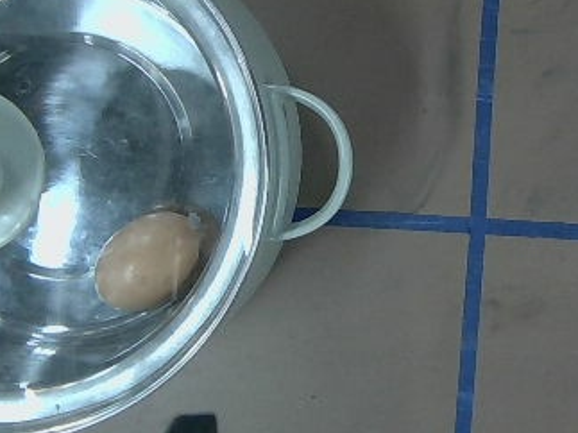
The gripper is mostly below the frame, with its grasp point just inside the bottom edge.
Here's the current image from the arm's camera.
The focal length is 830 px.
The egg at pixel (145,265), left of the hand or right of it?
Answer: Left
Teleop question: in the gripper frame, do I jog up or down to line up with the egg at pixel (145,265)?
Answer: Down
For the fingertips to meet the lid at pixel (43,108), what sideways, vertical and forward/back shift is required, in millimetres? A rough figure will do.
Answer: Left 201 mm, then up 40 mm, then forward 277 mm
